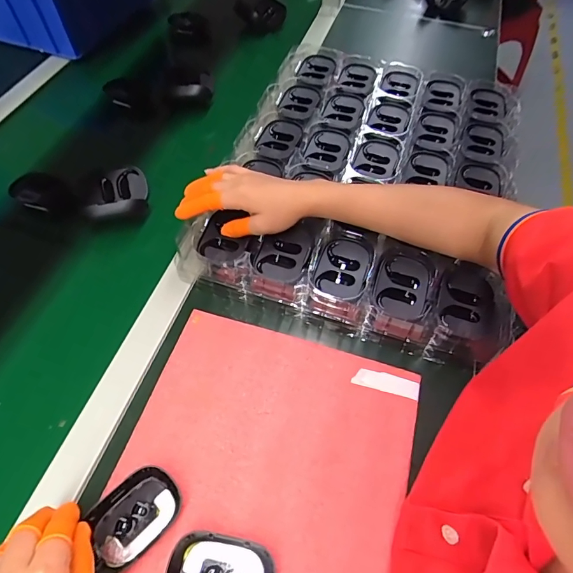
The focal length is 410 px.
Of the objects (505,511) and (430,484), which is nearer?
(505,511)

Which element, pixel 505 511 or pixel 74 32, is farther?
pixel 74 32

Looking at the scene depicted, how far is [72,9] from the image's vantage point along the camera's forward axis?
2.376 ft

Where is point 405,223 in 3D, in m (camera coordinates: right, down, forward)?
(0.140, -0.074, 0.477)

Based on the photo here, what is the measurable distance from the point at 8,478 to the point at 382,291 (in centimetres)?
54.2

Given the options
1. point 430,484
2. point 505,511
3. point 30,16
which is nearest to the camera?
point 505,511

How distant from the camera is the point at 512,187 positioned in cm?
56.5

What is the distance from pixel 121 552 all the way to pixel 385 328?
0.325m

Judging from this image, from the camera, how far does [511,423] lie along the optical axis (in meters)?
0.272

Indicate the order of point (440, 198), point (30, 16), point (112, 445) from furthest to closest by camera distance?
point (30, 16) > point (440, 198) > point (112, 445)

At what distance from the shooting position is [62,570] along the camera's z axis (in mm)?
275

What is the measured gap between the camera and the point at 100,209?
1.726ft

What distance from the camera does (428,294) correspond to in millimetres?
467

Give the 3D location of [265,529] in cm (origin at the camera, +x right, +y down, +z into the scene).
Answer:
(-1.9, 21.7, 36.3)

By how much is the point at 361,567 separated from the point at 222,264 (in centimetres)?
32.4

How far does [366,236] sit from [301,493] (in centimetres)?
29.1

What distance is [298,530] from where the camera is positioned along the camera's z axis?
36.5cm

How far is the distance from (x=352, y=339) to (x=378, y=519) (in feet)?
0.608

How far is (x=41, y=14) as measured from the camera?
72.4 centimetres

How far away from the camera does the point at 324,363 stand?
453 millimetres

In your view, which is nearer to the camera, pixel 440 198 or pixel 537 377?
pixel 537 377

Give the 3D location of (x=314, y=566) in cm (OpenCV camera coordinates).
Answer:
(2.5, 24.3, 35.3)

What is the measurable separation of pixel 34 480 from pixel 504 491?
1.914 feet
